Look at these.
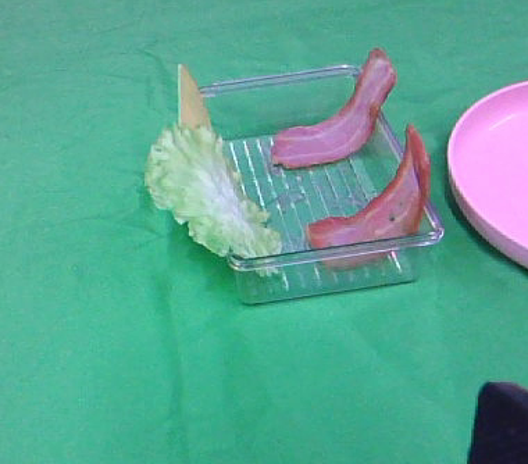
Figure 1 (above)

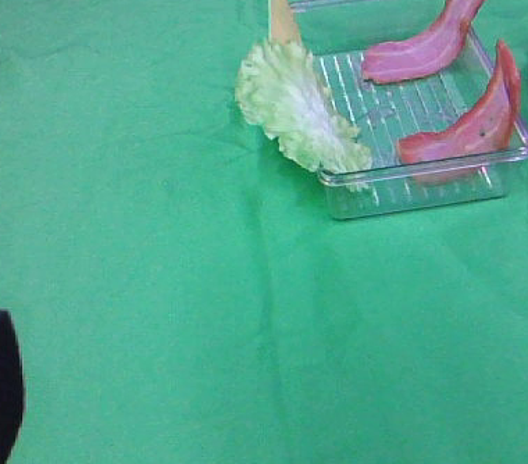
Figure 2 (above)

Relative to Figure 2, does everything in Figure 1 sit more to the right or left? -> left
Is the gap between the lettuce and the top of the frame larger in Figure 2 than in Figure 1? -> no
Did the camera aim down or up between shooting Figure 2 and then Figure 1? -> up
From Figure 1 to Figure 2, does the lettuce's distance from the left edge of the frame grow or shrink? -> grow
